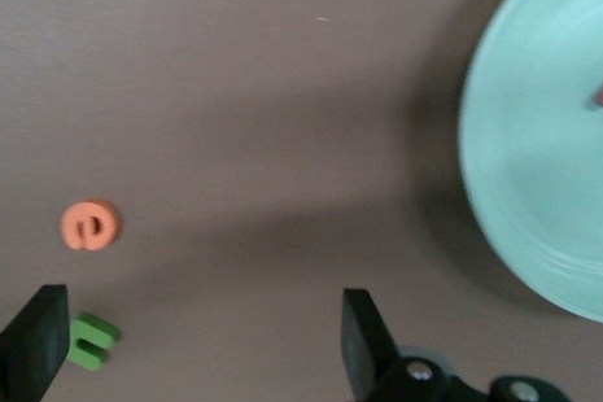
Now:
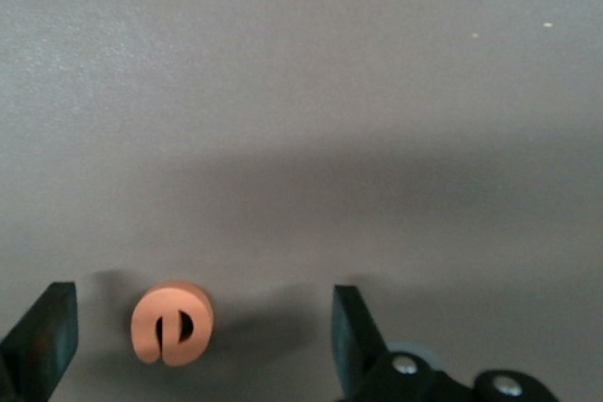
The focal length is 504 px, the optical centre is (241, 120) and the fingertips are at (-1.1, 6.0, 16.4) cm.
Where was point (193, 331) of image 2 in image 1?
[104, 229]
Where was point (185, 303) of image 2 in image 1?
[97, 212]
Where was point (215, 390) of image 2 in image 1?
[123, 265]
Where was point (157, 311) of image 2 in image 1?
[78, 217]
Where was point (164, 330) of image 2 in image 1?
[84, 228]
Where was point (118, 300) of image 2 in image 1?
[54, 212]
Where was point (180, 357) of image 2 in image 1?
[96, 244]
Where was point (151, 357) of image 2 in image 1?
[76, 245]
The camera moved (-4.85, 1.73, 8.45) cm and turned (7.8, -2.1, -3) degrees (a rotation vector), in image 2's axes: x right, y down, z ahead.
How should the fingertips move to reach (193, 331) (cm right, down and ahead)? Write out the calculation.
Match in image 1: (104, 229)
Lens distortion: small
Corrected for the turn = (104, 229) rotated by (-7.8, 2.1, 3) degrees = (111, 295)
Disparity in x = 111 - 193 = -82 px
Pixels from centre = 111 - 241 = -130 px
Depth = (focal length * move right - pixels from centre * move ahead) / disparity = (504 * (-4.85) - (-130) * 8.45) / (-82) = (-2444.4 - (-1098.5)) / (-82) = -1345.9 / (-82) = 16.4 cm
Right of the camera = (x - centre x) * depth / focal length = (193 - 241) * 16.4 / 504 = -1.6 cm
Down from the camera = (y - centre y) * depth / focal length = (331 - 120) * 16.4 / 504 = 6.9 cm
Offset = (right, down, depth) - fingertips = (-1.6, 6.9, 16.4) - (-1.1, 6.0, 16.4) = (-0.5, 0.9, 0.0) cm
If I closed now, would that point be between the fingertips? yes
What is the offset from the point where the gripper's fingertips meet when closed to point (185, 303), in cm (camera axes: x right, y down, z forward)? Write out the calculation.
Match in image 1: (97, 212)
Lens distortion: small
Corrected for the turn = (97, 212) rotated by (-7.8, 2.1, 3) degrees = (106, 276)
Disparity in x = 106 - 185 = -79 px
Pixels from centre = 106 - 241 = -135 px
Depth = (focal length * move right - pixels from centre * move ahead) / disparity = (504 * (-4.85) - (-135) * 8.45) / (-79) = (-2444.4 - (-1140.75)) / (-79) = -1303.65 / (-79) = 16.5 cm
Right of the camera = (x - centre x) * depth / focal length = (185 - 241) * 16.5 / 504 = -1.8 cm
Down from the camera = (y - centre y) * depth / focal length = (303 - 120) * 16.5 / 504 = 6.0 cm
Offset = (right, down, depth) - fingertips = (-1.8, 6.0, 16.5) - (-1.1, 6.0, 16.4) = (-0.7, 0.0, 0.1) cm
If I closed now, would that point be between the fingertips? yes
